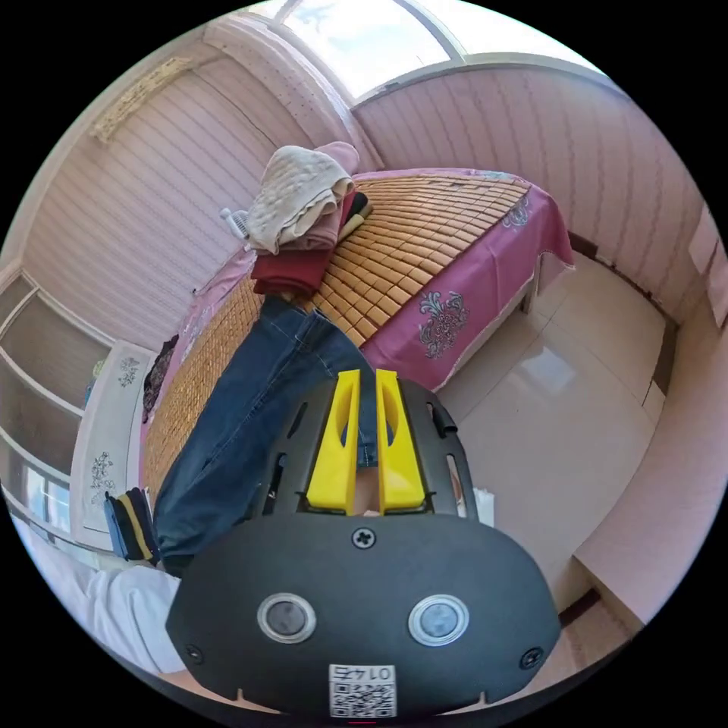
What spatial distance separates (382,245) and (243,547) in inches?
19.93

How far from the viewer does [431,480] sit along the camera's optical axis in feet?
0.20

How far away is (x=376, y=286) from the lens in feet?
1.22

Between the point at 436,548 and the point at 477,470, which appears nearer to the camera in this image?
the point at 436,548

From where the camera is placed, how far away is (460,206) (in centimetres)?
36.4

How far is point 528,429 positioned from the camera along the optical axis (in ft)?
1.91

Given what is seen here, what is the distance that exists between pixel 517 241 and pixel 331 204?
40.0cm

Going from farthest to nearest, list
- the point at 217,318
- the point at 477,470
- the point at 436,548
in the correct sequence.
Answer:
1. the point at 217,318
2. the point at 477,470
3. the point at 436,548

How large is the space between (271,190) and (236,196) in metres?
1.71

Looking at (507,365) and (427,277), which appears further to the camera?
(507,365)

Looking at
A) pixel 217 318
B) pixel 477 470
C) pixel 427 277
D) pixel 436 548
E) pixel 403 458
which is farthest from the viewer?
pixel 217 318

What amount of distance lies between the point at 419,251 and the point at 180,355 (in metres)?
1.48

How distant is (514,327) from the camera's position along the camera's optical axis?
0.74 metres

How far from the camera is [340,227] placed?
0.45 meters

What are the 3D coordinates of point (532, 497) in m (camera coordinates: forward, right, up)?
(0.489, 0.546, -0.409)

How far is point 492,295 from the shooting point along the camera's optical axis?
0.41 meters

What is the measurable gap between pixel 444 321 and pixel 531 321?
0.65 metres

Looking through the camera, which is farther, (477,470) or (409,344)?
(477,470)

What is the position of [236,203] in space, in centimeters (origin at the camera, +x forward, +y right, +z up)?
(136.9, -116.0, 151.8)

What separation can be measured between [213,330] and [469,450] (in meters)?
1.15

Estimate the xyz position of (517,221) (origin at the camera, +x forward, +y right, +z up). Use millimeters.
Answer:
(313, 324, 317)

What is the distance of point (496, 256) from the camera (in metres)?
0.33

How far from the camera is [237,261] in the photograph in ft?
3.89
